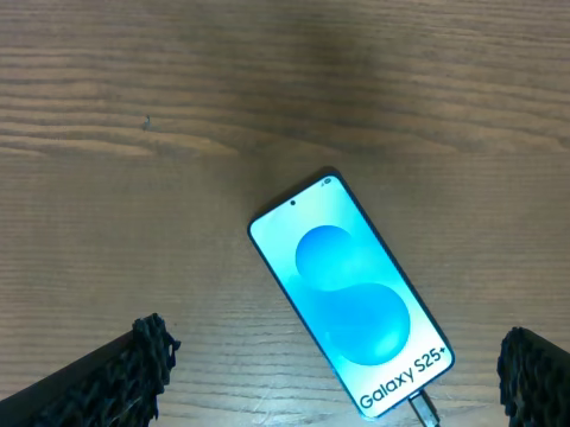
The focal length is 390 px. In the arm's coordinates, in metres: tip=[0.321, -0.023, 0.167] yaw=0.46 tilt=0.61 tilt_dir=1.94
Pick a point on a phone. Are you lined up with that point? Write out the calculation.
Phone: at (368, 320)
Going straight down, the gripper lands at: (317, 300)
Gap right in the picture ≈ 0.035 m
Gap up in the picture ≈ -0.013 m
Picture right, in the arm's axes = (cos(yaw), sin(yaw)) = (cos(0.46), sin(0.46)) = (0.896, 0.444)
Picture up, in the arm's axes = (-sin(yaw), cos(yaw)) = (-0.444, 0.896)
Move = gap right × picture right + gap up × picture up = 0.035 × (0.896, 0.444) + (-0.013) × (-0.444, 0.896) = (0.037, 0.004) m
Target = tip + move = (0.321, -0.023) + (0.037, 0.004) = (0.358, -0.019) m
Length of the move = √(0.037² + 0.004²) = 0.037 m
Lined up (within 0.02 m)? 0.037 ≥ 0.02, so no
